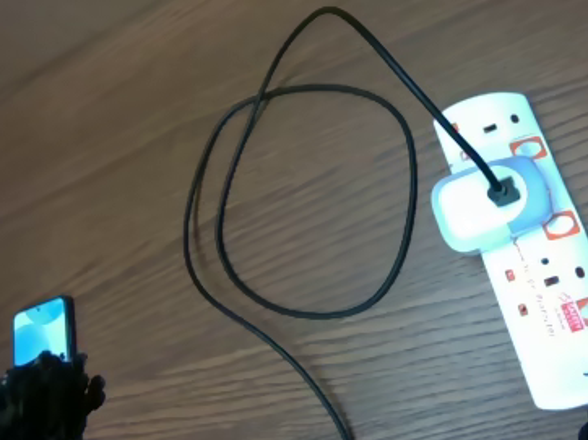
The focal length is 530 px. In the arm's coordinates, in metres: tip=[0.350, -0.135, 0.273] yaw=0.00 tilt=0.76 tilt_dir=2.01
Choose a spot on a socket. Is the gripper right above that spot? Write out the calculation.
Socket: at (548, 306)
Where the gripper would land: (502, 343)
Error right in the image: about 0.031 m
Error up in the image: about 0.024 m
Image right, in the arm's axes = (cos(yaw), sin(yaw)) = (cos(0.00), sin(0.00)) = (1.000, 0.000)
Image up, in the arm's axes = (-sin(yaw), cos(yaw)) = (0.000, 1.000)
Move = error right * image right + error up * image up = 0.031 * (1.000, 0.000) + 0.024 * (0.000, 1.000) = (0.031, 0.024) m
Goal = tip + move = (0.350, -0.135) + (0.031, 0.024) = (0.381, -0.111) m
Distance to move = sqrt(0.031^2 + 0.024^2) = 0.039 m
Lined up (within 0.02 m)? 0.039 >= 0.02, so no
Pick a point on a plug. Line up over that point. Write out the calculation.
Plug: at (488, 207)
Where the gripper would land: (502, 343)
Error right in the image: about 0.002 m
Error up in the image: about 0.081 m
Image right, in the arm's axes = (cos(yaw), sin(yaw)) = (cos(0.00), sin(0.00)) = (1.000, 0.000)
Image up, in the arm's axes = (-sin(yaw), cos(yaw)) = (0.000, 1.000)
Move = error right * image right + error up * image up = 0.002 * (1.000, 0.000) + 0.081 * (0.000, 1.000) = (0.002, 0.081) m
Goal = tip + move = (0.350, -0.135) + (0.002, 0.081) = (0.352, -0.054) m
Distance to move = sqrt(0.002^2 + 0.081^2) = 0.081 m
Lined up before moving (within 0.02 m)? 0.081 >= 0.02, so no
